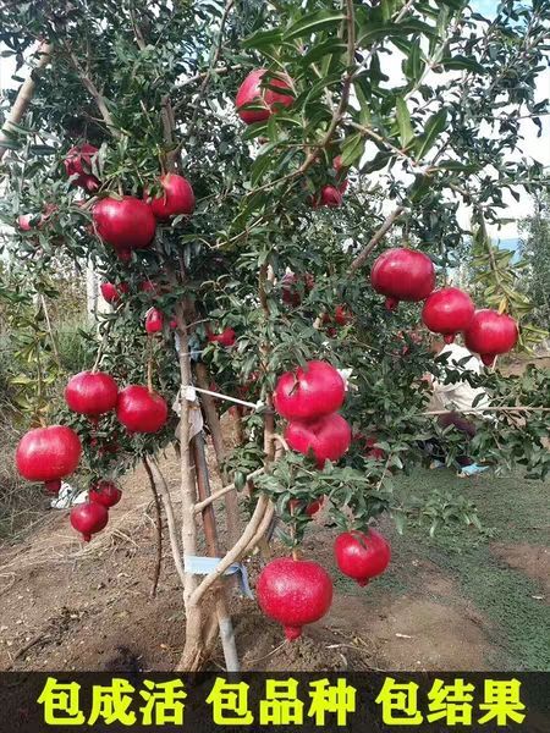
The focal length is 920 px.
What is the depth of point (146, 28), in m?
1.410
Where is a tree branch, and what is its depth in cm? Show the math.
Location: (375, 238)
Endpoints: (351, 271), (402, 207)
Apparent span = sqrt((402 - 351)^2 + (271 - 207)^2) = 82 px
Physical span: about 12.3 cm
Distance = focal length * physical span / apparent span = 920 * 12.3 / 82 = 138.0 cm
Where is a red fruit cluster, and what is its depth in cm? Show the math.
Location: (441, 303)
Endpoints: (375, 260), (511, 348)
Apparent span = sqrt((511 - 375)^2 + (348 - 260)^2) = 162 px
Physical span: about 20.8 cm
Distance = focal length * physical span / apparent span = 920 * 20.8 / 162 = 118.1 cm
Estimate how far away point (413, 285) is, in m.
1.191
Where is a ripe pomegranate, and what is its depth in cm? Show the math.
Location: (293, 593)
Endpoints: (270, 562), (315, 619)
Apparent span = sqrt((315 - 270)^2 + (619 - 562)^2) = 73 px
Physical span: about 9.2 cm
Distance = focal length * physical span / apparent span = 920 * 9.2 / 73 = 115.9 cm
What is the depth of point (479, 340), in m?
1.193
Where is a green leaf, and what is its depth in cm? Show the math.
Location: (314, 23)
Endpoints: (284, 36), (345, 14)
Apparent span = sqrt((345 - 284)^2 + (36 - 14)^2) = 65 px
Physical span: about 6.3 cm
Distance = focal length * physical span / apparent span = 920 * 6.3 / 65 = 89.2 cm
